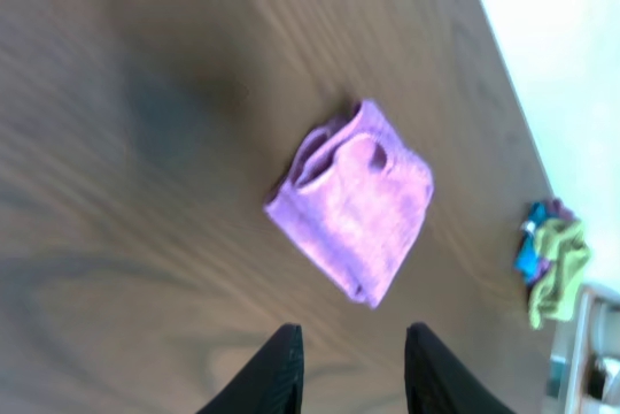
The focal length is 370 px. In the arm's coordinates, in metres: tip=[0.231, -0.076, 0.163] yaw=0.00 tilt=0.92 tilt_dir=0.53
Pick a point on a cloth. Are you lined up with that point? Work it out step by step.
Cloth: at (348, 202)
Spot straight below the gripper: (120, 257)
Gap right in the picture ≈ 0.144 m
Gap up in the picture ≈ 0.029 m
Picture right, in the arm's axes = (cos(yaw), sin(yaw)) = (cos(0.00), sin(0.00)) = (1.000, 0.000)
Picture up, in the arm's axes = (-sin(yaw), cos(yaw)) = (0.000, 1.000)
Move = gap right × picture right + gap up × picture up = 0.144 × (1.000, 0.000) + 0.029 × (0.000, 1.000) = (0.144, 0.029) m
New position = tip + move = (0.231, -0.076) + (0.144, 0.029) = (0.375, -0.047) m
Distance to move = √(0.144² + 0.029²) = 0.147 m
Lined up (within 0.02 m)? 0.147 ≥ 0.02, so no
